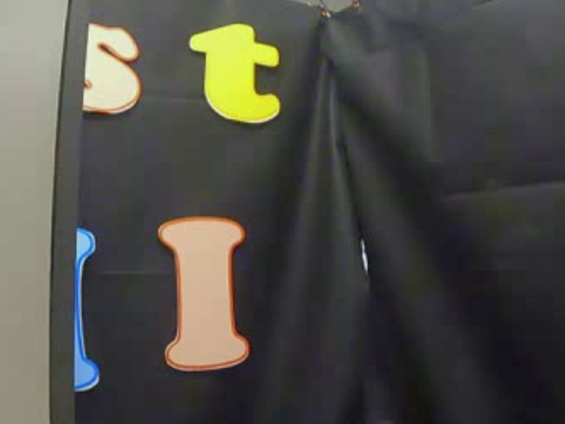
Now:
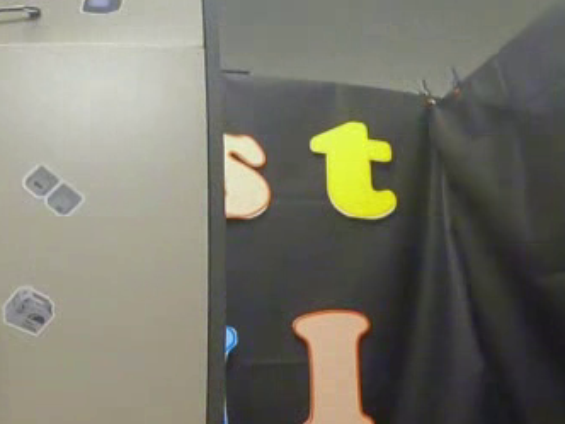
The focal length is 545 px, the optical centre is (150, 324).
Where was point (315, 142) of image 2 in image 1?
[196, 40]
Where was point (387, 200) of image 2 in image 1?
[270, 105]
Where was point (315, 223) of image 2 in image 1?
[188, 124]
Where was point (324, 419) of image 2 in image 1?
[192, 339]
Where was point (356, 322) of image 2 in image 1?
[229, 232]
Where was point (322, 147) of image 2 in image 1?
[203, 46]
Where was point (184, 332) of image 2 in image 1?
[22, 214]
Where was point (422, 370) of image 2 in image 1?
[301, 288]
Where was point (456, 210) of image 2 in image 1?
[346, 124]
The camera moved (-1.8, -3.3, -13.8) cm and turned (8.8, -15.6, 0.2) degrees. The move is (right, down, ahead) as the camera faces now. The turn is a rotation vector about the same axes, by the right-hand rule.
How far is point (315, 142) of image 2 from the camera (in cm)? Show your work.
In image 1: (196, 40)
Lens distortion: too large to triangulate
Estimated depth ≈ 116.3 cm
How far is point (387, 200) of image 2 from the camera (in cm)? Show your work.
In image 1: (270, 105)
Lens distortion: too large to triangulate
Estimated depth ≈ 114.0 cm
